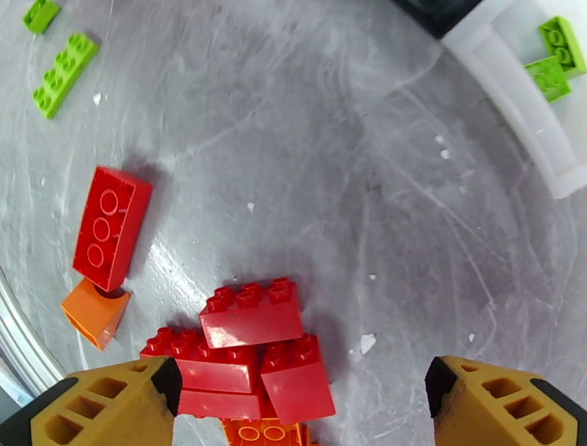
Prompt: In a left-right flipped copy of this image, is the gripper to the left or right of the red studded plastic brick at (119, 197)?
Response: left

Prompt: For an observer opposite the camera and looking at it, does the red lego at (294, 377) appear to the right of the green lego at (80, 50)?
Response: no

Prompt: Would it be false to say the red lego at (294, 377) is to the right of the green lego at (80, 50) from the camera's view?
Response: no

